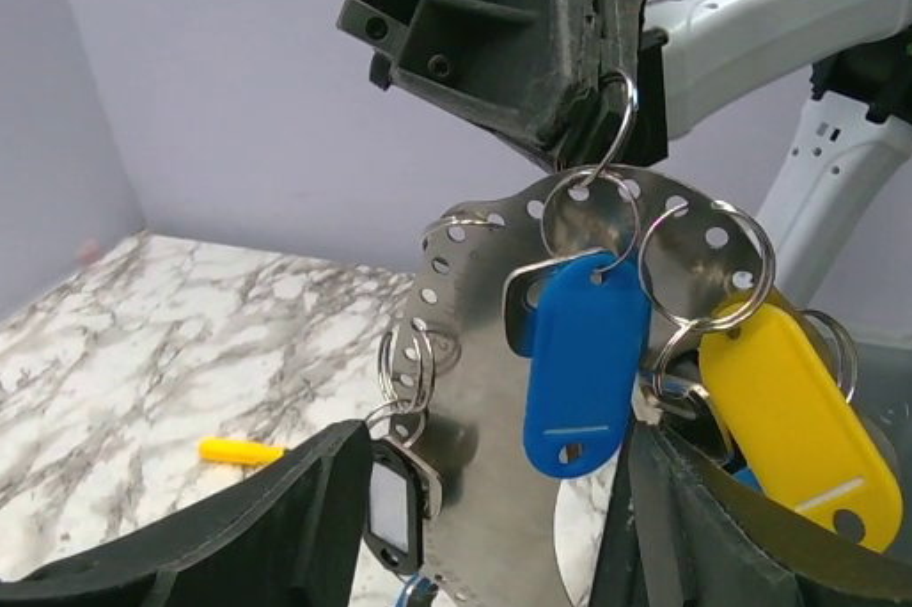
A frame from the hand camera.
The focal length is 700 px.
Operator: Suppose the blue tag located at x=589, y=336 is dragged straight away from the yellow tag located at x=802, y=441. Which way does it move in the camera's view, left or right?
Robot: left
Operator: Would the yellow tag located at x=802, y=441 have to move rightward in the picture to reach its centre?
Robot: no
